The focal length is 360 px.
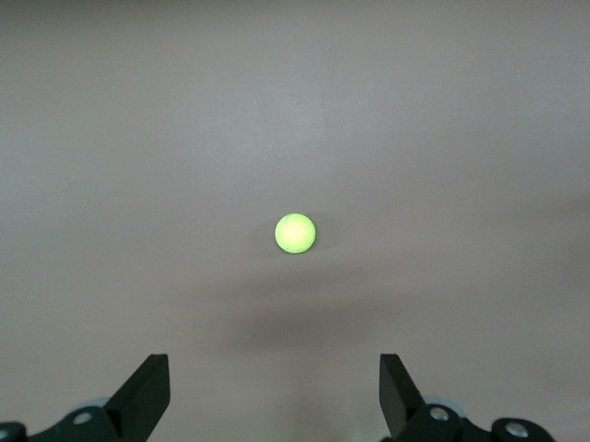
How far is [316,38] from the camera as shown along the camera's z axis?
1.709 ft

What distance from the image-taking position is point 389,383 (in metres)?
0.13

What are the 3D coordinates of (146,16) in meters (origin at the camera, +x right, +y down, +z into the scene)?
(-0.223, -0.308, 0.521)

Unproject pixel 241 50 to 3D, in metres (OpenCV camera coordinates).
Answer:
(-0.082, -0.258, 0.523)

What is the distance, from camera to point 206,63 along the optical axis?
525mm

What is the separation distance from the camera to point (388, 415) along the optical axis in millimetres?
133

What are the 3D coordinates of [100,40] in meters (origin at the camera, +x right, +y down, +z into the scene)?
(-0.291, -0.274, 0.524)

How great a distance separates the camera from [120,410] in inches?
4.47

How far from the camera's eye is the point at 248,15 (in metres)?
0.52

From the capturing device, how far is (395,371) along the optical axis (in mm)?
131

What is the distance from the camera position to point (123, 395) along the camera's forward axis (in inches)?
4.65

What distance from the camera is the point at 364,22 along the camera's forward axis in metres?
0.52

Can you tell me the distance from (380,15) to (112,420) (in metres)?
0.58
